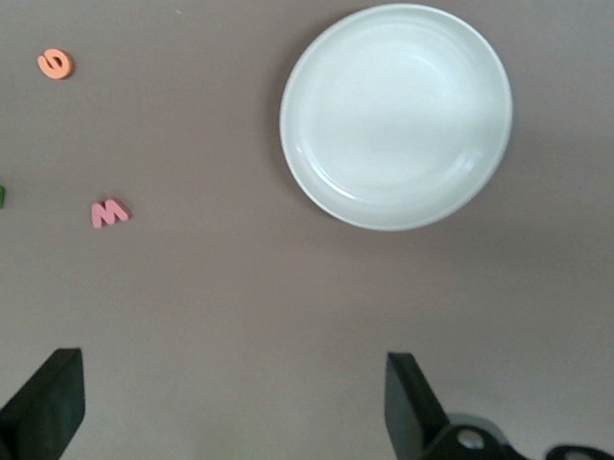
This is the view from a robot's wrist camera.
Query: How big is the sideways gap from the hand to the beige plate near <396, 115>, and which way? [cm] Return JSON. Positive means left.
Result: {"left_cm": -12.4}
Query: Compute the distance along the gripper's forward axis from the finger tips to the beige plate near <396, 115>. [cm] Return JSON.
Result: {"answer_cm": 30.7}
